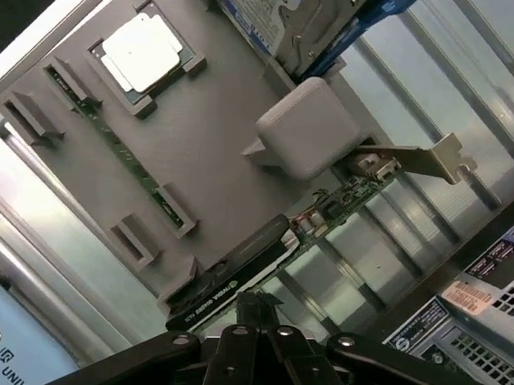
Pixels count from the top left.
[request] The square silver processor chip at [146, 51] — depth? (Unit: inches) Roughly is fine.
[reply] 9 in
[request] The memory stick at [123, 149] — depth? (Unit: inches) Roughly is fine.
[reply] 10 in
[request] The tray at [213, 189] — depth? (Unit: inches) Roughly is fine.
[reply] 10 in
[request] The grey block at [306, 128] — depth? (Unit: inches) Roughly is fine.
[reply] 5 in
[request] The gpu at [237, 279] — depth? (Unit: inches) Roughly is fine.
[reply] 8 in
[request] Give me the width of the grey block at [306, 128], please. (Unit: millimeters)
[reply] 29 mm
